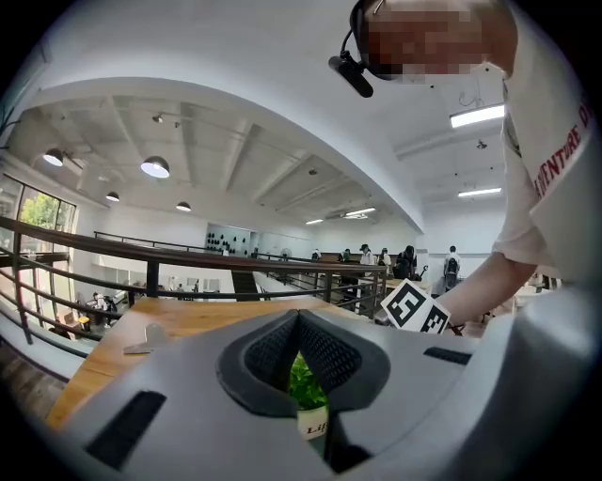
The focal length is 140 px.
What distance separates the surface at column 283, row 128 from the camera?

Estimated at 1076 millimetres.

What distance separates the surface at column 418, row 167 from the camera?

Estimated at 2796 millimetres.

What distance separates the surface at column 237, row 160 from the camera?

Estimated at 3719 millimetres.

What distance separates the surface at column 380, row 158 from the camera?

Estimated at 2069 millimetres.

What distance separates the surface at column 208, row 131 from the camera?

Estimated at 2573 millimetres.

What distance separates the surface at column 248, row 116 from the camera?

Estimated at 941 millimetres.

